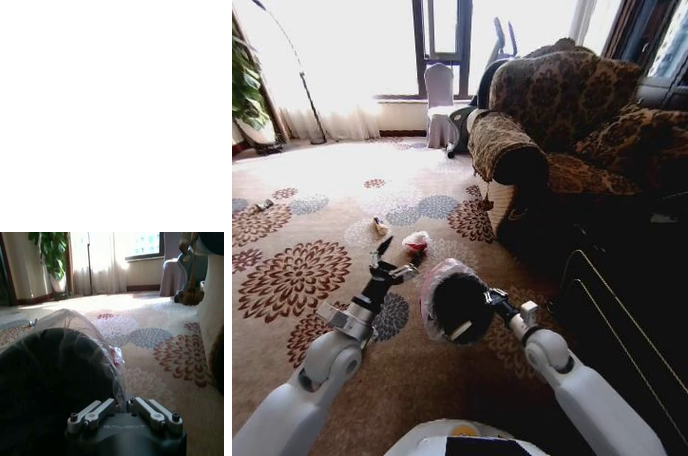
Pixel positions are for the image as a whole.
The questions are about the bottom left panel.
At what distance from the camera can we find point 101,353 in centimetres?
20.7

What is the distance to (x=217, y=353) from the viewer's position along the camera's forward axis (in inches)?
25.39

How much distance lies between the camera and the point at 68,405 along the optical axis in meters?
0.218

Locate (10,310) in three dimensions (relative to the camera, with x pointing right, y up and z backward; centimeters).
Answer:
(-190.4, 47.1, -283.7)

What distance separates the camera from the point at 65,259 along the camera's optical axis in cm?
338.9

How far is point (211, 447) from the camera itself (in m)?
0.500

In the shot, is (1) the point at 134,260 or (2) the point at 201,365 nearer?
(2) the point at 201,365

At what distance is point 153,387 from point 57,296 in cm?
293.0

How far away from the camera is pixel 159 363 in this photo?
0.925 m

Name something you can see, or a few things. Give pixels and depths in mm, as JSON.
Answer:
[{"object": "bin wall", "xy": [30, 386], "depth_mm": 202}]

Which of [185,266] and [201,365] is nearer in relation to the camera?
[201,365]

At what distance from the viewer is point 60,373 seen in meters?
0.207

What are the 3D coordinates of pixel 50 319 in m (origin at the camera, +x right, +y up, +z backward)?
(-0.092, 0.027, -0.227)

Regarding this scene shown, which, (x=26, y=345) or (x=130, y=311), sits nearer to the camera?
(x=26, y=345)

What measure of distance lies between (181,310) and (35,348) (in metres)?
1.855

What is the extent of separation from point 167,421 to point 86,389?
11.7 centimetres

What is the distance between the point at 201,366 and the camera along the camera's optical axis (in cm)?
85.2

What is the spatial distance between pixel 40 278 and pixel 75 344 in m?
3.576
